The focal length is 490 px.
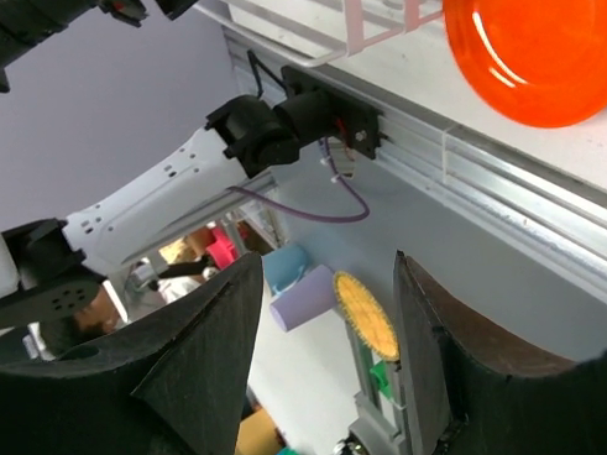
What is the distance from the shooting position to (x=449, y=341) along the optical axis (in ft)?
0.260

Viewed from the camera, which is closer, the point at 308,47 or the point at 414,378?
the point at 414,378

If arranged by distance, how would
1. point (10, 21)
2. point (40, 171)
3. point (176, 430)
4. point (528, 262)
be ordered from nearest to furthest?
point (176, 430) → point (10, 21) → point (528, 262) → point (40, 171)

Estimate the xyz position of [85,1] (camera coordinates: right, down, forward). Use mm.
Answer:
(-131, -137, 296)

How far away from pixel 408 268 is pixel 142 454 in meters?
0.076

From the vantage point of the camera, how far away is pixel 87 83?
0.740 m

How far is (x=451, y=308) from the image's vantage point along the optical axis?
0.316 feet

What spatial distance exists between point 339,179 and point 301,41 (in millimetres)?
196

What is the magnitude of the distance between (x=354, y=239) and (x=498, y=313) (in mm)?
292

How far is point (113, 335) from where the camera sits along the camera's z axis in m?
0.090

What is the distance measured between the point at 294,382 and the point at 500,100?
1688 millimetres

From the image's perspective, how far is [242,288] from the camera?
0.124m

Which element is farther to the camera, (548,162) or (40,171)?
(40,171)

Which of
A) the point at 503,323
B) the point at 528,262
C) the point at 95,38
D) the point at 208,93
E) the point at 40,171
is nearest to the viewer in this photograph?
the point at 528,262

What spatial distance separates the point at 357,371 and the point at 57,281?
700mm

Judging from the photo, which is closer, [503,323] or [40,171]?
[503,323]

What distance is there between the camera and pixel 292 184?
35.35 inches

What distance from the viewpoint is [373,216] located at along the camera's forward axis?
0.672 m

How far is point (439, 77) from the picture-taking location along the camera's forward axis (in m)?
0.422

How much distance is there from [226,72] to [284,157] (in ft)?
1.136

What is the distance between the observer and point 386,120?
528 millimetres

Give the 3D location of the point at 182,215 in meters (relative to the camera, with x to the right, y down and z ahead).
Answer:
(-0.137, -0.014, 0.564)

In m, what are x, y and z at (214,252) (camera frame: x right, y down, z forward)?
(-0.287, 0.081, 1.616)
